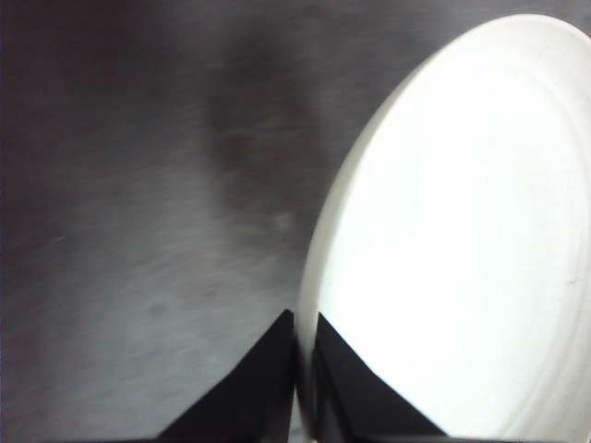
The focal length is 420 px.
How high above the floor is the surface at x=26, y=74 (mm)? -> 0
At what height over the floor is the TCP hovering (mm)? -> 129
